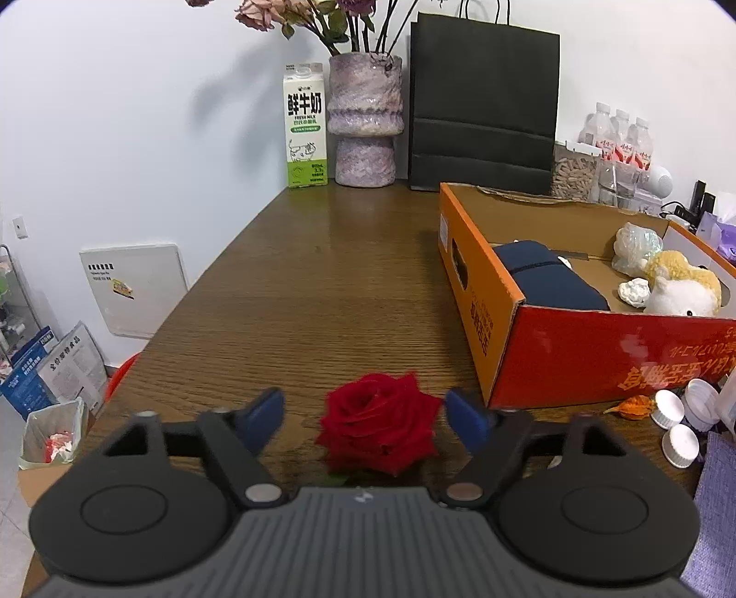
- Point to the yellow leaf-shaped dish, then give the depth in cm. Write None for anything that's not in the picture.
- None
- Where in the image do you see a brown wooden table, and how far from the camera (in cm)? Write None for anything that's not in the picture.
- (313, 294), 28.1 centimeters
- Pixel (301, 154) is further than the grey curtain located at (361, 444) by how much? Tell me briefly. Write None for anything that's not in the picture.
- None
